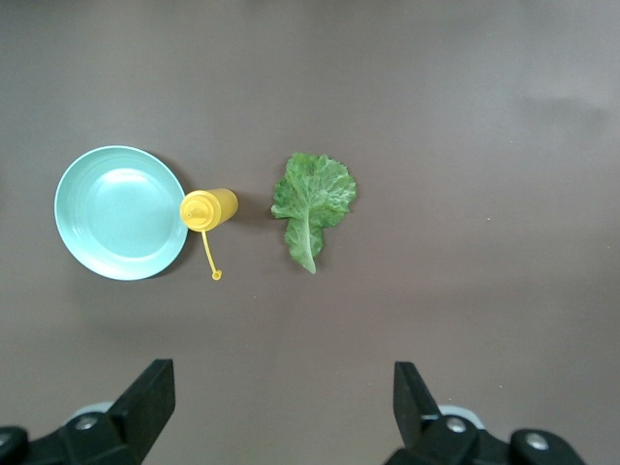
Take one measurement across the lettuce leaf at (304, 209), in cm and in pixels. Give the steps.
Real size ≈ 14.3 cm
Opposite edges: (286, 243), (333, 158)
Size in pixels = sqrt((333 - 286)^2 + (243 - 158)^2) = 97 px
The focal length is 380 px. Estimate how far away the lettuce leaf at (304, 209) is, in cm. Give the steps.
Distance from the camera = focal length * real size / size in pixels = 380 * 14.3 / 97 = 56.0 cm
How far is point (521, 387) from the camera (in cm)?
61.6
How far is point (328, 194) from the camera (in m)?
0.549
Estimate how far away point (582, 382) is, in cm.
61.4
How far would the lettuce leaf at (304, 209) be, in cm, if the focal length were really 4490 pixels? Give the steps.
Distance from the camera = focal length * real size / size in pixels = 4490 * 14.3 / 97 = 661.9 cm
